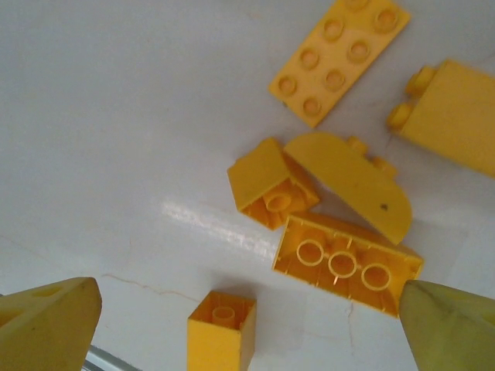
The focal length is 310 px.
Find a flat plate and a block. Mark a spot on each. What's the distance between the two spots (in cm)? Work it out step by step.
Flat plate: at (338, 50), depth ~ 14.1 cm
Block: at (456, 116), depth ~ 11.3 cm
Difference in the image plane ~ 5.2 cm
Depth difference = 14.1 - 11.3 = 2.8 cm
Distance = sqrt(difference in the image plane**2 + depth difference**2) = sqrt(5.2**2 + 2.8**2) = 5.9 cm
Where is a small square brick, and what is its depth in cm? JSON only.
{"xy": [222, 336], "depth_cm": 16.2}
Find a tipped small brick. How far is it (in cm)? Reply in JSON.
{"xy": [271, 185], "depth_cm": 14.0}
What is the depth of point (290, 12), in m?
0.153
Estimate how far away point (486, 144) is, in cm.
11.1
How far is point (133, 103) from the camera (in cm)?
18.9
